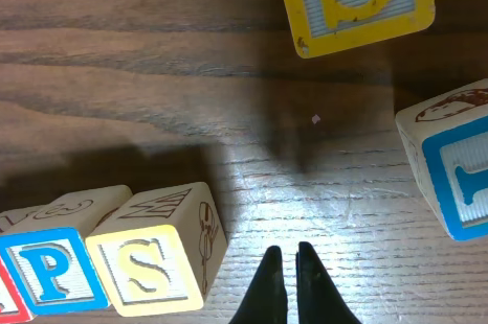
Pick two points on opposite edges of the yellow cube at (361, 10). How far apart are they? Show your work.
True size ≈ 3.0 cm
Edges: (287, 10), (434, 10)
Apparent size = 434 - 287 = 147 px
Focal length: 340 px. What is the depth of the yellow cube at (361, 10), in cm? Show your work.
Depth = focal length · true size / apparent size = 340 · 3.0 / 147 = 6.9 cm
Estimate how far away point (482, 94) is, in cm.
8.8
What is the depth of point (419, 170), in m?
0.096
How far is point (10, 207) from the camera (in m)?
0.136
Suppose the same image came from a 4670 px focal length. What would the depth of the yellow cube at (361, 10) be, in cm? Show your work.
Depth = focal length · true size / apparent size = 4670 · 3.0 / 147 = 95.3 cm
